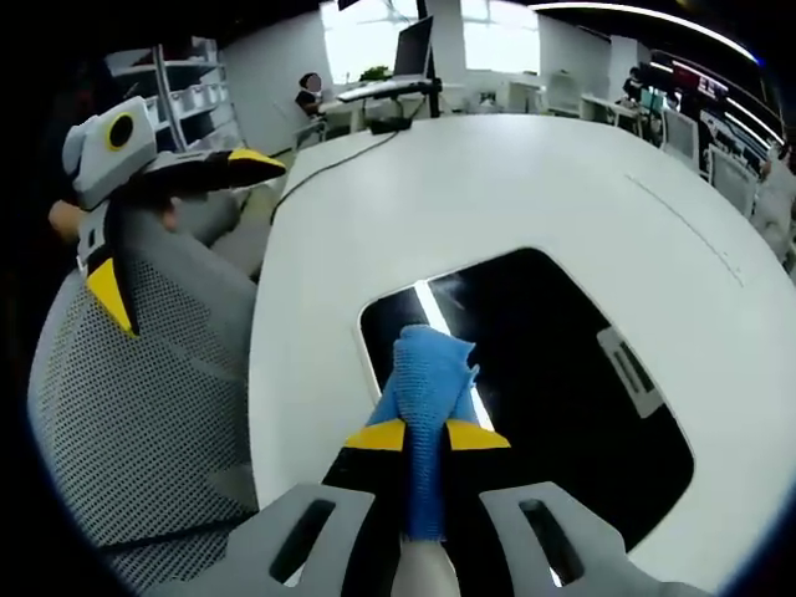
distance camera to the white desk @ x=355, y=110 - 148.0 centimetres
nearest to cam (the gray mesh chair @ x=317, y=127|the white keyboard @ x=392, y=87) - The white keyboard
